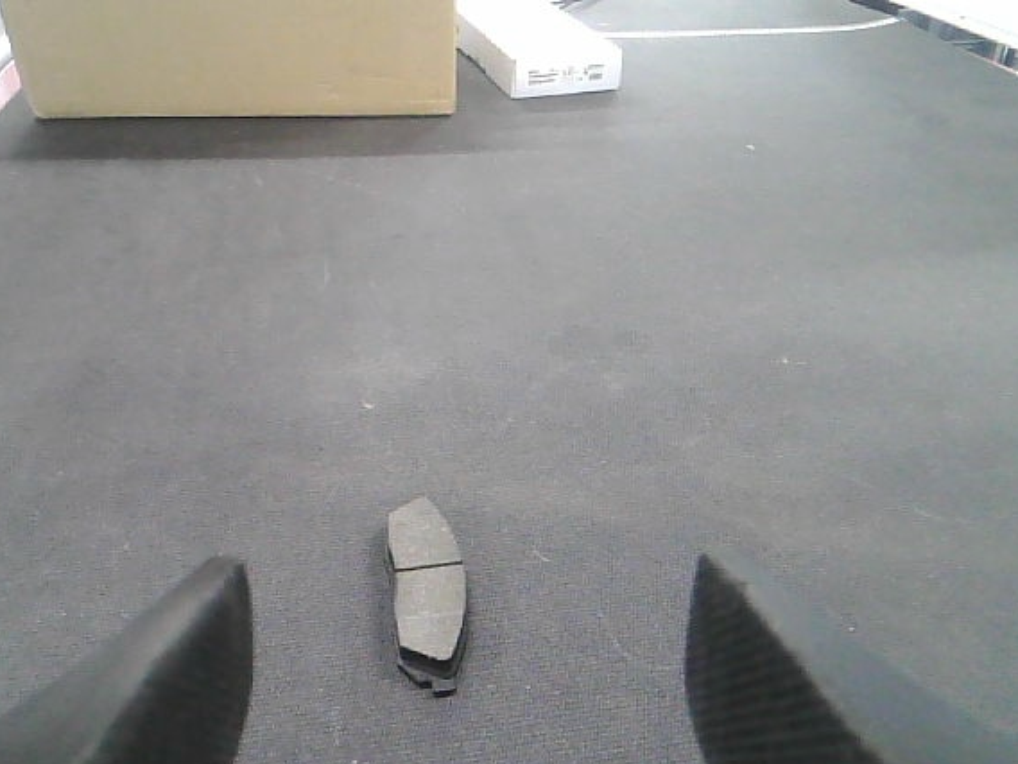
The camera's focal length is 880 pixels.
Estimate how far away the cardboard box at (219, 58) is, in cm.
88.8
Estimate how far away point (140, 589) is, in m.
0.42
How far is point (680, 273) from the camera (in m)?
0.68
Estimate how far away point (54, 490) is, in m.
0.47
